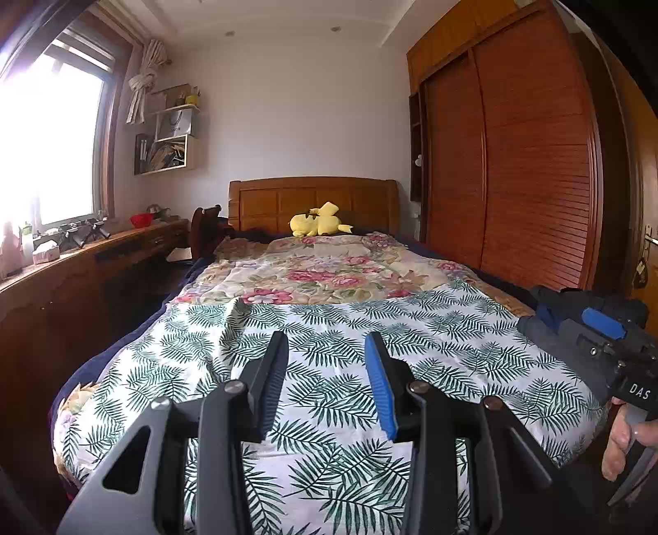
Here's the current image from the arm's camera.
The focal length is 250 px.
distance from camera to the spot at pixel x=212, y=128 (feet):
5.9
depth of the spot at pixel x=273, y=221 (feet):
6.6
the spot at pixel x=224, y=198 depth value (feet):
6.6
